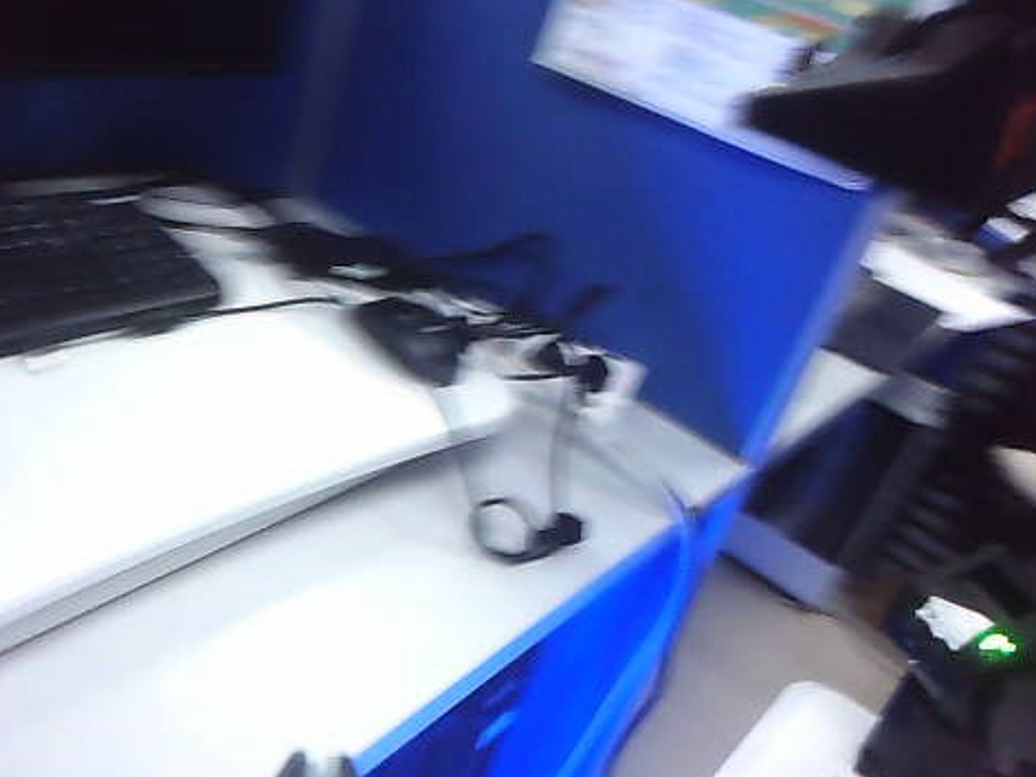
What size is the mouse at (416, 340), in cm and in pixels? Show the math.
True span ≈ 8.5 cm
Endpoints: (354, 317), (457, 356)
Span in pixels = √((457 − 354)² + (356 − 317)²) = 110 px
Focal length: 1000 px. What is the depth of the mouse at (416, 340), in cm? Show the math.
Depth = focal length × true span / span in pixels = 1000 × 8.5 / 110 = 77.3 cm
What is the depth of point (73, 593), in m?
0.495
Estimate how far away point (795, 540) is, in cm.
207.2
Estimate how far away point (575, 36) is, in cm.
88.1
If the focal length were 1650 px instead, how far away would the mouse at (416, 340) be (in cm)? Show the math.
Depth = focal length × true span / span in pixels = 1650 × 8.5 / 110 = 127.5 cm
